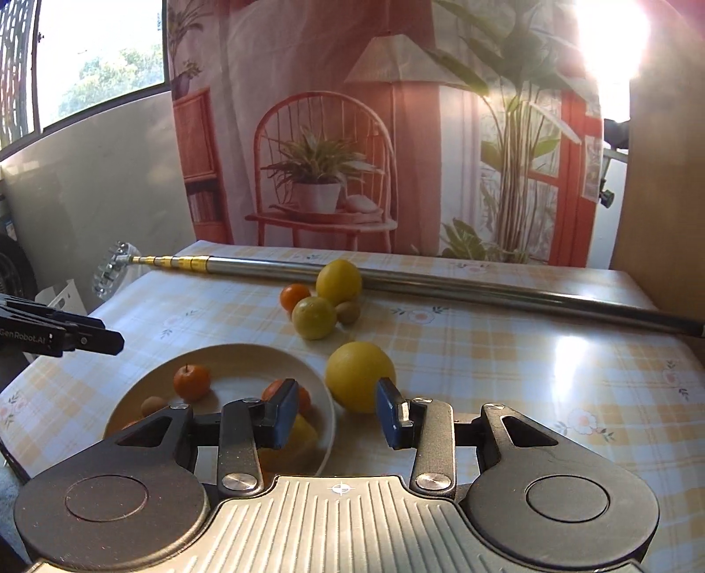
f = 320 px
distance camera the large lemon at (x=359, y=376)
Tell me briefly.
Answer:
Roughly 24.0 centimetres.
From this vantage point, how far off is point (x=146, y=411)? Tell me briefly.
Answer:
Close to 24.4 centimetres.
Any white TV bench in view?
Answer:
No
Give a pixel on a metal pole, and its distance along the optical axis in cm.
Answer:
(x=440, y=289), 39.3 centimetres
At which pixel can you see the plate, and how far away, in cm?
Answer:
(x=328, y=408), 23.9 centimetres
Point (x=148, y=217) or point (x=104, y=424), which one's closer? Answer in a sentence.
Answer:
The closer one is point (x=104, y=424).
